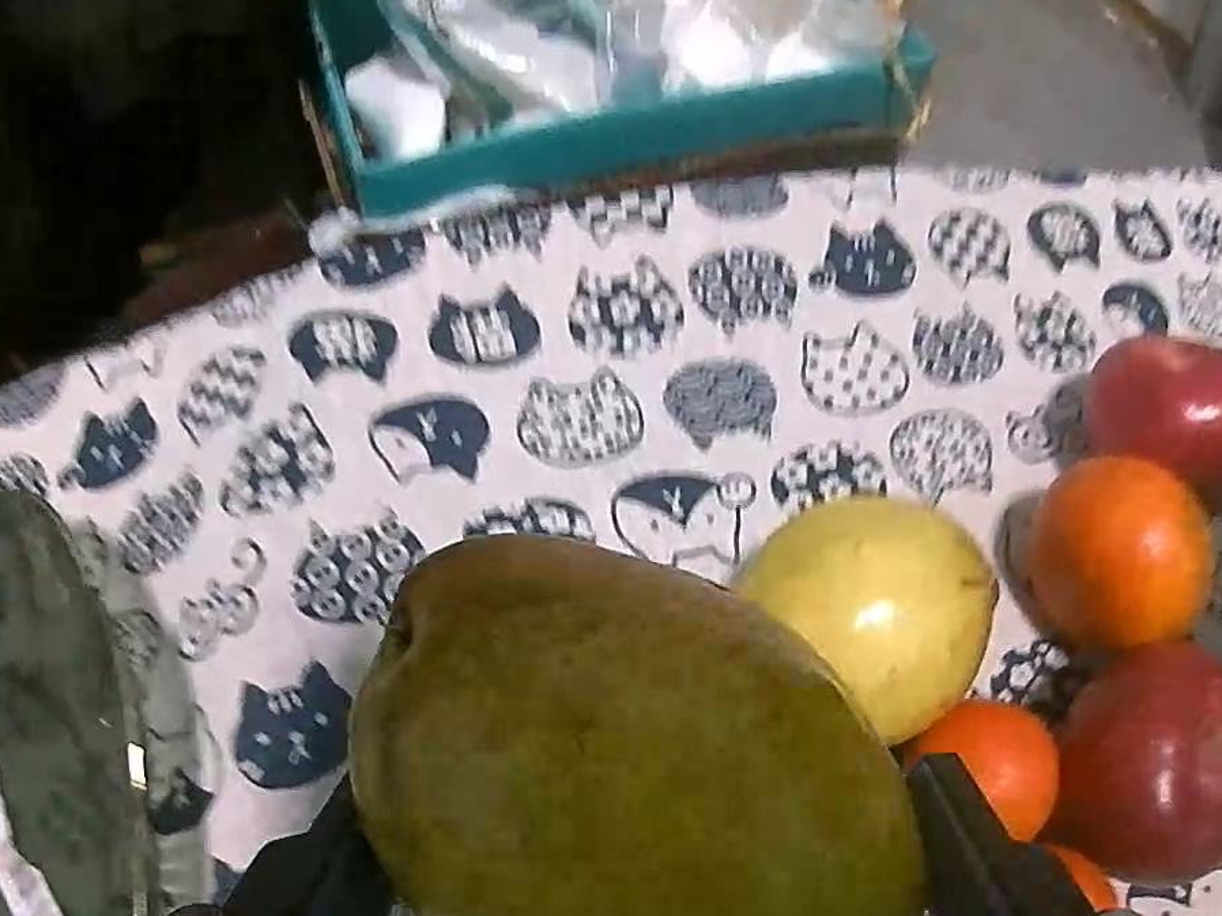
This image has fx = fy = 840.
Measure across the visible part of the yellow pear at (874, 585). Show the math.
Physical span ≈ 6.2 cm
Edge pixels: (803, 513), (971, 682)
Span in pixels = sqrt((971 - 803)^2 + (682 - 513)^2) = 238 px
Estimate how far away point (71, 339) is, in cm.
64.4
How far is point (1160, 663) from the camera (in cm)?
19.9
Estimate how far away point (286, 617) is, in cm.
22.6
